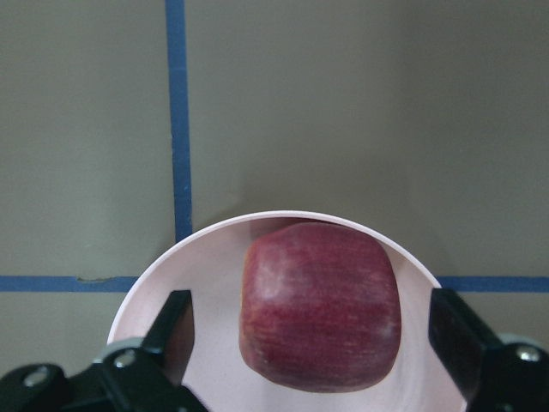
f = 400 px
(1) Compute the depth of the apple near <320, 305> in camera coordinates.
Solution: Looks like 0.154m.
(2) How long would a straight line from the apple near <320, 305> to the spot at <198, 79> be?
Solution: About 0.135m.
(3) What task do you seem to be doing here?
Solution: I seem to be either picking an apple up from a pale pink bowl or placing it there.
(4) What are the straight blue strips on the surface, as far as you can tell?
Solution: Probably blue tape
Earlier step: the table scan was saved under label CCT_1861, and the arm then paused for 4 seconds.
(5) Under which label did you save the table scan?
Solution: I saved the table scan under the label CCT_1861.
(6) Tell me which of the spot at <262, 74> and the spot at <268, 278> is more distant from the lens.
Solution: The spot at <262, 74> sits farther back.
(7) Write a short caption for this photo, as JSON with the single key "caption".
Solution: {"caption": "A red apple in a pale pink bowl, seen between two black gripper fingers"}
